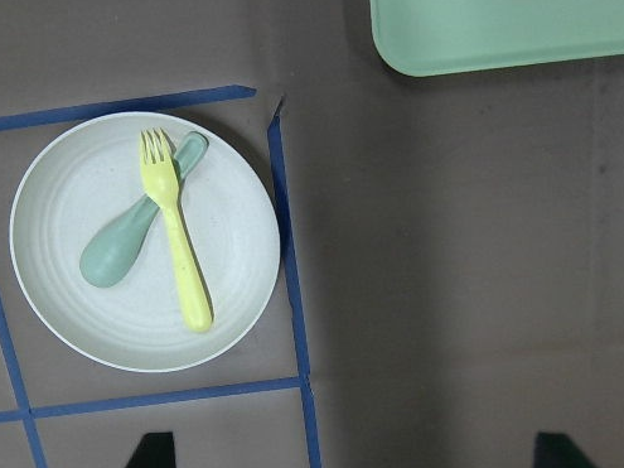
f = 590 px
If I'm looking through this camera, how far away is the point at [179, 228]? Round it.
45cm

Find the distance between the point at [547, 77] and the camera. Round it.
44cm

The point at [562, 240] is how far from the camera? Round it.
47cm

What's the camera's distance to the point at [450, 22]? Round it.
43cm

So how far away from us is the point at [543, 80] in this picture? Round it.
44cm

I'm wondering how far the point at [450, 22] is from the point at [543, 80]. Round it.
8cm

Can you tell how far the point at [473, 328] is from the camera? Round it.
49cm

